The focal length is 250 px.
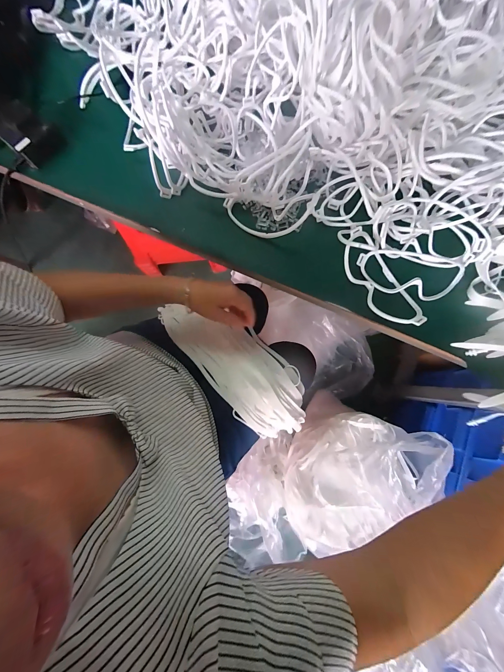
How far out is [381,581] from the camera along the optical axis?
24.0cm

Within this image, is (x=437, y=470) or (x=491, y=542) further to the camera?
(x=437, y=470)

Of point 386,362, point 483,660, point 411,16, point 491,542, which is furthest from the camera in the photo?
point 386,362

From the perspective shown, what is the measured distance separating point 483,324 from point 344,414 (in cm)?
49.0

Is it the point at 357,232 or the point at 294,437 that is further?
the point at 294,437

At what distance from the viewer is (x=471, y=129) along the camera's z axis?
36.5 centimetres

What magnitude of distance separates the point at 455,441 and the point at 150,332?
867 mm

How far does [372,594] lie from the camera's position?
23.3cm

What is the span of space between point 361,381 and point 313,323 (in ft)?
0.930

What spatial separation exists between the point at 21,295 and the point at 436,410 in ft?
3.382

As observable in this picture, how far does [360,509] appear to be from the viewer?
71.2 centimetres

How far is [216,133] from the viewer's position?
437 millimetres

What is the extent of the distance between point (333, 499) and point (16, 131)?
1.032 metres

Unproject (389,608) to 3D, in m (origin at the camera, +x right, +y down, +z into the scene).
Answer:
(0.121, 0.241, 0.223)

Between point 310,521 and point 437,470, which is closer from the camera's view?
point 437,470

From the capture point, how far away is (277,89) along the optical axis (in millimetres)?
356

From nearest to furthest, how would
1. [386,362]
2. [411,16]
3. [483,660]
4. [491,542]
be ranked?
1. [491,542]
2. [411,16]
3. [483,660]
4. [386,362]

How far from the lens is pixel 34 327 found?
0.241m

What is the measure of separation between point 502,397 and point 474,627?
0.679 metres

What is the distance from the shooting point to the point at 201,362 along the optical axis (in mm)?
510

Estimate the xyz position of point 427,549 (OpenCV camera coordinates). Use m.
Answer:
(0.177, 0.215, 0.254)

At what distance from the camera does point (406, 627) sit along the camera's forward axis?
0.214 metres

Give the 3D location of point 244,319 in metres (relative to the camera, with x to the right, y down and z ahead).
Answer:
(-0.012, -0.028, 0.420)
